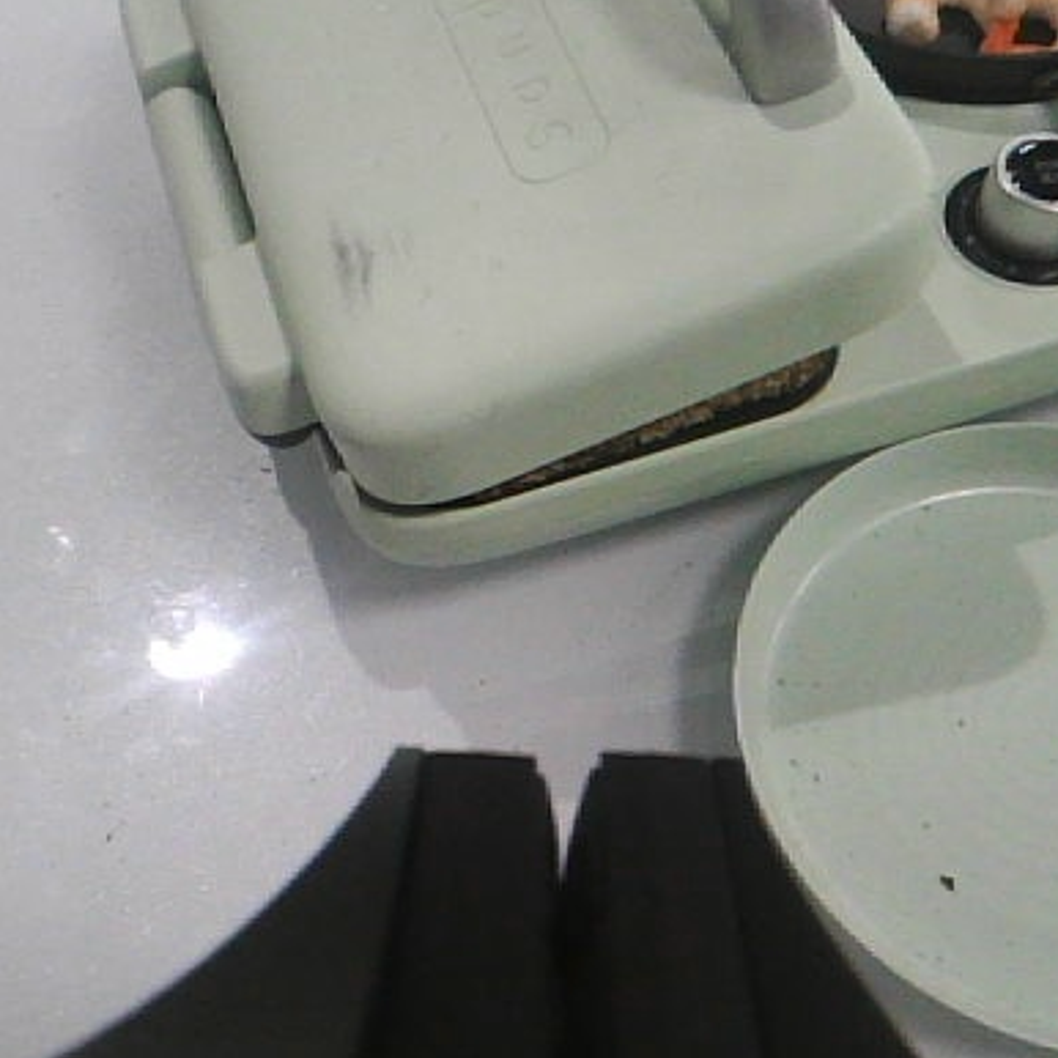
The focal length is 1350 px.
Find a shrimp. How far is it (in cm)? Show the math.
Position in the image: (916, 1)
Edge pixels: (886, 2), (985, 2)
Apparent span = 985 - 886 = 99 px
Real span ≈ 3.4 cm
Distance from the camera = focal length * real span / apparent span = 1350 * 3.4 / 99 = 46.4 cm
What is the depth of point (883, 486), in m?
0.407
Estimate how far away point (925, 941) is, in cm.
34.6
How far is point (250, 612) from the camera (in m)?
0.404
